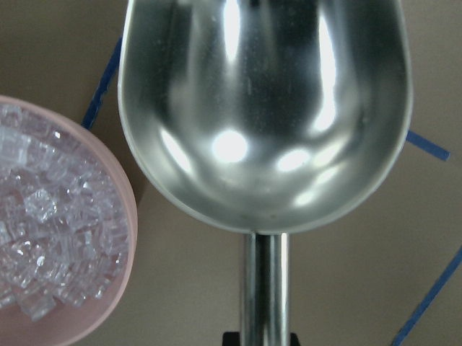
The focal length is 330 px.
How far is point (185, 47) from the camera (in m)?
0.127
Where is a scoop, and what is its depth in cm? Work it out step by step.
Position in the image: (265, 109)
Edge pixels: (144, 173), (387, 173)
Span in the image = 387 - 144 = 243 px
True span ≈ 9.0 cm
Depth = focal length · true span / span in the image = 330 · 9.0 / 243 = 12.2 cm
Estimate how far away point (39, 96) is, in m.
0.316
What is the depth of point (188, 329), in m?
0.367
